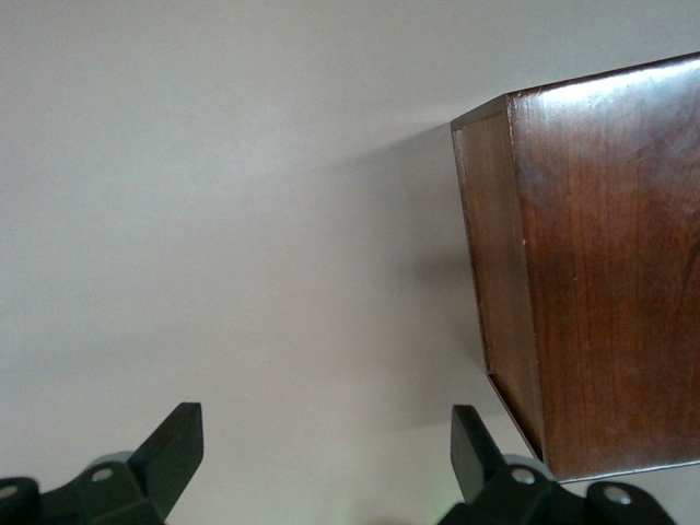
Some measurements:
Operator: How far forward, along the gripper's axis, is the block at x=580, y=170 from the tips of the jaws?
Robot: Close to 16.9 cm.
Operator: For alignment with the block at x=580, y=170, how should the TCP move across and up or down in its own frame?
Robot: It's 18.3 cm right and 12.2 cm up in the gripper's frame.
